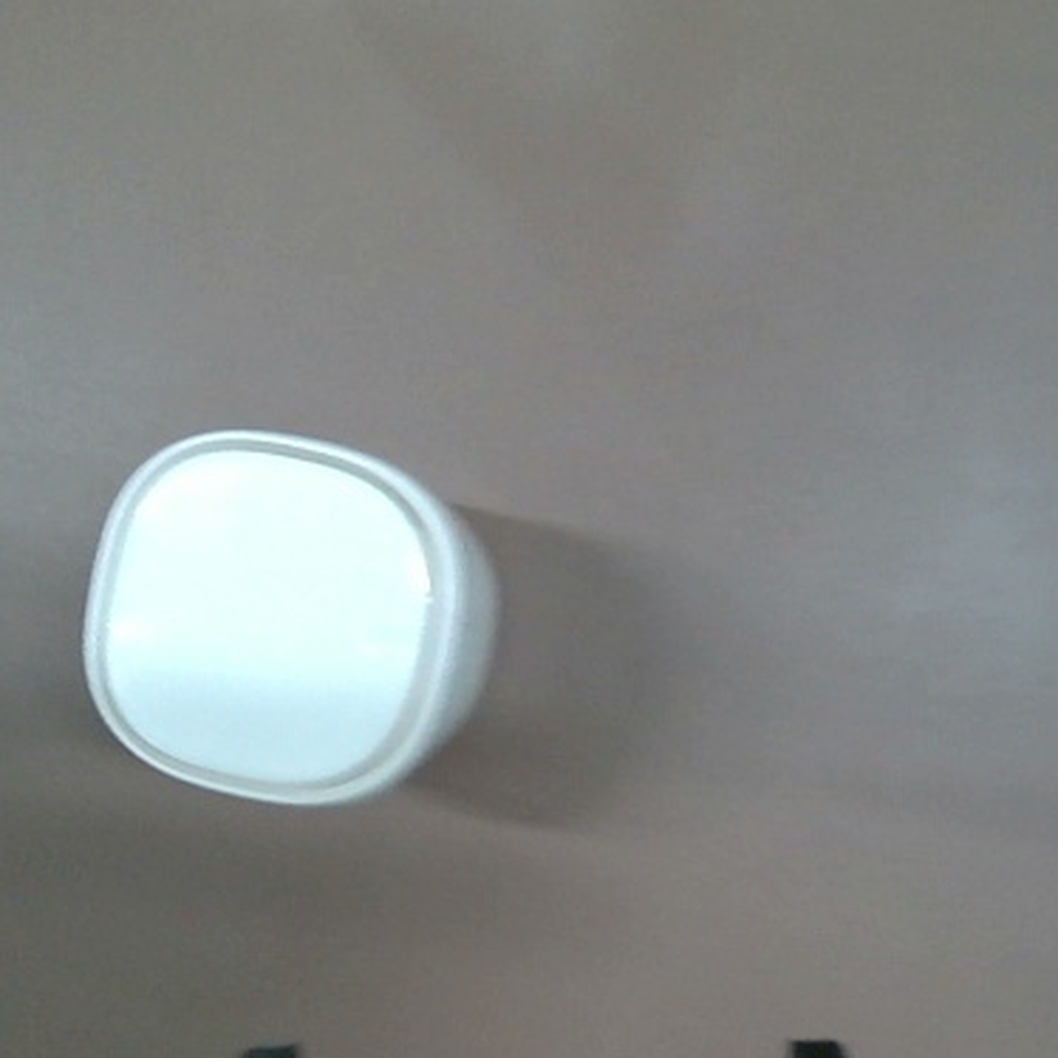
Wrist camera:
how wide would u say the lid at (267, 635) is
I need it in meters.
0.131 m
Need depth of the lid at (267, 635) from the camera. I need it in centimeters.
39.1 cm
